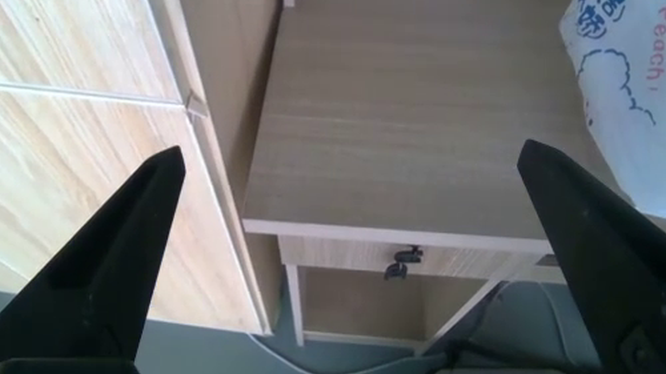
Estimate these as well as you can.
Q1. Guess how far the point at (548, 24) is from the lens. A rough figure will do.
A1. about 59 centimeters

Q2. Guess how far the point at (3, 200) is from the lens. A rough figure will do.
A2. about 51 centimeters

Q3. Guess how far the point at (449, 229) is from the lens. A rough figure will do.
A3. about 41 centimeters

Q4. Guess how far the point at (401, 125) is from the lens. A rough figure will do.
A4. about 48 centimeters

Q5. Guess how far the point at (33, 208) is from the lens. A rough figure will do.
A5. about 52 centimeters

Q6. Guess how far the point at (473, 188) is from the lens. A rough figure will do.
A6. about 44 centimeters

